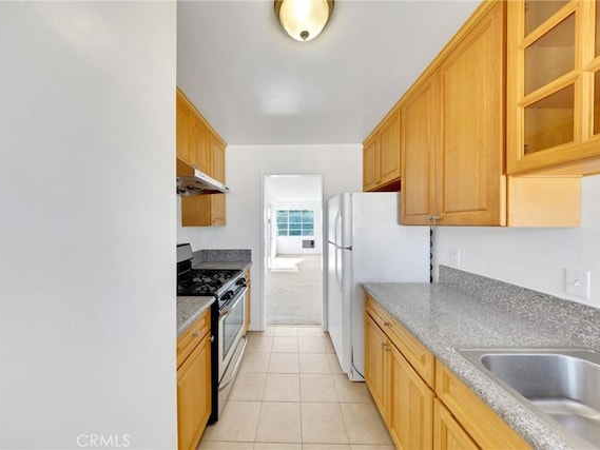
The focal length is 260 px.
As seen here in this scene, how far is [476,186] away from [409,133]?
84cm

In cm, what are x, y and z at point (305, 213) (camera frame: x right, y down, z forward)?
(17, -46, 1038)

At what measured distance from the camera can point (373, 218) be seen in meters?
2.26

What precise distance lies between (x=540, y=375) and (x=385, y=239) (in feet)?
4.26

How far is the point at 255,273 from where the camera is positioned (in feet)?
10.8

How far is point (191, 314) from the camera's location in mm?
1377

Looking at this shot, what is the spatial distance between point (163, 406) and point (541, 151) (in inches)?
63.7

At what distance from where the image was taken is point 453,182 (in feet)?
4.84

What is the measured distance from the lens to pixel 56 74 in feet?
1.47

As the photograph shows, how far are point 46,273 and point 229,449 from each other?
175cm

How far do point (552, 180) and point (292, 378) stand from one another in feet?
7.40

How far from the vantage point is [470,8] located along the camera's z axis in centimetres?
124

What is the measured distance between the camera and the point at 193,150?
2.23 m

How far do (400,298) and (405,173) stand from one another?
3.15 feet

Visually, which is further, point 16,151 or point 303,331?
point 303,331

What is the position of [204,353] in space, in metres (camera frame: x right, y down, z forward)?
(-0.60, 0.80, 1.60)

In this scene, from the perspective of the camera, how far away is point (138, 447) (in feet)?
2.20

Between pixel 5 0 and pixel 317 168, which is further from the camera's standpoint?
pixel 317 168

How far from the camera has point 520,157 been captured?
3.58ft

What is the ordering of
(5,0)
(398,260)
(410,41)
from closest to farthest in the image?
(5,0), (410,41), (398,260)

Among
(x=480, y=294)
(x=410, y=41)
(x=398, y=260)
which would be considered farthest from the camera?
(x=398, y=260)

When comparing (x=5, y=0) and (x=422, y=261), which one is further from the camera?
(x=422, y=261)

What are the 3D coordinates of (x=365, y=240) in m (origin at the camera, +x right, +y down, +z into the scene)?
(0.54, 0.13, 2.24)
